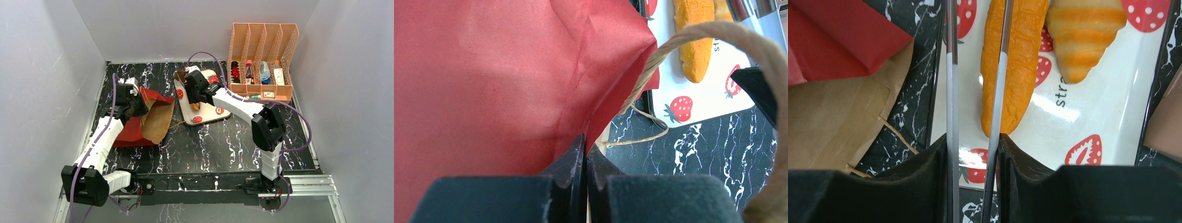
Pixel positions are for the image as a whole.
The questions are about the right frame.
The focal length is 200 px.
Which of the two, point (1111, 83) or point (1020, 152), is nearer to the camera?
point (1020, 152)

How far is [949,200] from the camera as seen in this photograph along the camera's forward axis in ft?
0.391

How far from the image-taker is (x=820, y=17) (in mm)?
176

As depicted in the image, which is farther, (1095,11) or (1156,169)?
(1095,11)

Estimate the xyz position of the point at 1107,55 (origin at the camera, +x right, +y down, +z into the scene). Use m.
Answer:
(0.151, -0.072, 0.247)

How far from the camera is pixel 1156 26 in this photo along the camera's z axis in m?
0.240

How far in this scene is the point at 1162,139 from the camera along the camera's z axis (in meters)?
0.226

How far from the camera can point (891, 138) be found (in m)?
0.273

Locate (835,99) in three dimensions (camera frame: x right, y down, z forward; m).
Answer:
(-0.194, -0.018, 0.258)

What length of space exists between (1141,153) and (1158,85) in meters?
0.089

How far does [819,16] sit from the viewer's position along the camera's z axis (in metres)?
0.176

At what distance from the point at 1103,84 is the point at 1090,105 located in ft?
0.097

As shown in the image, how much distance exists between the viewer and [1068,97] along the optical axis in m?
0.255

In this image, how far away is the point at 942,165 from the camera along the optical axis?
105 mm

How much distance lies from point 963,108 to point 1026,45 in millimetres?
108

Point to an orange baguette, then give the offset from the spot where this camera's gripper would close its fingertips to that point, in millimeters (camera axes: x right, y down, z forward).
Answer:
[1015,61], offset (41, -74, 69)

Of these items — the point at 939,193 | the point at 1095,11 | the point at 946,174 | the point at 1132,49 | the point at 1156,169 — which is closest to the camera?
the point at 1156,169

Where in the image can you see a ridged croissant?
(1085,32)
